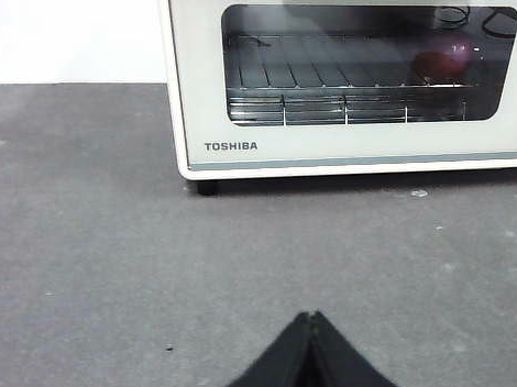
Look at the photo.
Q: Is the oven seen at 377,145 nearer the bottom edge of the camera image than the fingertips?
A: No.
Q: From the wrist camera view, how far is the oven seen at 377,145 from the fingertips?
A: Roughly 31.6 centimeters.
